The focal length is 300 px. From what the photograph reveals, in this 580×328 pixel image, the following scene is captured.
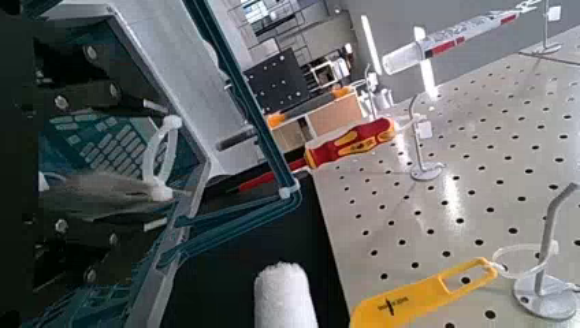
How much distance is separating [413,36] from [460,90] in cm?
396.6

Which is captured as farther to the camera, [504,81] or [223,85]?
[223,85]

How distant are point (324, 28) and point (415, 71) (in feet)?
9.82

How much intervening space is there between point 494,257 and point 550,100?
0.988ft

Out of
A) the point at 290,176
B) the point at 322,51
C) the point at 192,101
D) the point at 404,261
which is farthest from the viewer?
the point at 322,51

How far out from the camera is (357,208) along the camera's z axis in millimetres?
352

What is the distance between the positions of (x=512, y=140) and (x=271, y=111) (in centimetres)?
431.4

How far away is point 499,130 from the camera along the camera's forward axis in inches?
14.17

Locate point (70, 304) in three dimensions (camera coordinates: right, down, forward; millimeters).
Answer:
(-173, 109, 230)

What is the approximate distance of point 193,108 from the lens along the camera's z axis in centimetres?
283.3

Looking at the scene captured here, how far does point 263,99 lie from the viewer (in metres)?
4.42

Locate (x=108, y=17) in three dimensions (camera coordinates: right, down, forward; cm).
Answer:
(-18.1, -14.8, 29.1)

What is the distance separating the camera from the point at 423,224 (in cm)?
29.4

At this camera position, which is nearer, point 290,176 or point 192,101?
point 290,176

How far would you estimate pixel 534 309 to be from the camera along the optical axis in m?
0.20

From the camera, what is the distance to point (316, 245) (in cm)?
34.1

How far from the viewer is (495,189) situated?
0.29m

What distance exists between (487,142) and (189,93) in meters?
2.85

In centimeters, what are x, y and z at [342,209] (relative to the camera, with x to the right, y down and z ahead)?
(6.2, 5.3, 36.0)

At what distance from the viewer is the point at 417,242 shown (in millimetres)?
280

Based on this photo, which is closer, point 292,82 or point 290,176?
point 290,176

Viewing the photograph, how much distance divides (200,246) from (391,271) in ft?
0.56

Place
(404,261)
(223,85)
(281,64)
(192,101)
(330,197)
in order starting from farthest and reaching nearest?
(281,64)
(223,85)
(192,101)
(330,197)
(404,261)
